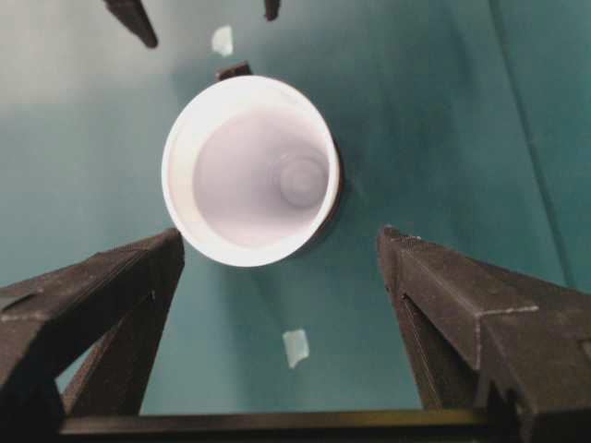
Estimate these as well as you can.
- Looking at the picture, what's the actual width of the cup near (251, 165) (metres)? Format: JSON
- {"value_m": 0.077}
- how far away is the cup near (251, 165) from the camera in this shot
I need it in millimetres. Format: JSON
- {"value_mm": 311}
